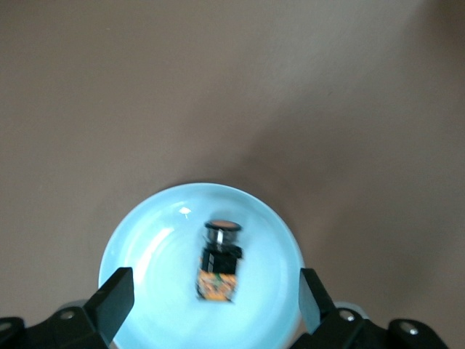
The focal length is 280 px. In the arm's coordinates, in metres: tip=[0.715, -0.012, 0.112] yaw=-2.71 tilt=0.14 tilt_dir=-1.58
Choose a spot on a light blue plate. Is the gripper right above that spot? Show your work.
Light blue plate: at (158, 240)
Where the gripper would land: (217, 252)
Offset right in the picture ≈ -0.055 m
Offset up in the picture ≈ 0.008 m
Picture right, in the arm's axes = (cos(yaw), sin(yaw)) = (cos(-2.71), sin(-2.71)) = (-0.908, -0.418)
Picture up, in the arm's axes = (-sin(yaw), cos(yaw)) = (0.418, -0.908)
Move = offset right × picture right + offset up × picture up = -0.055 × (-0.908, -0.418) + 0.008 × (0.418, -0.908) = (0.053, 0.016) m
Target = tip + move = (0.715, -0.012) + (0.053, 0.016) = (0.768, 0.004) m
Distance to move = √(0.053² + 0.016²) = 0.055 m
Lined up (within 0.02 m)? 0.055 ≥ 0.02, so no
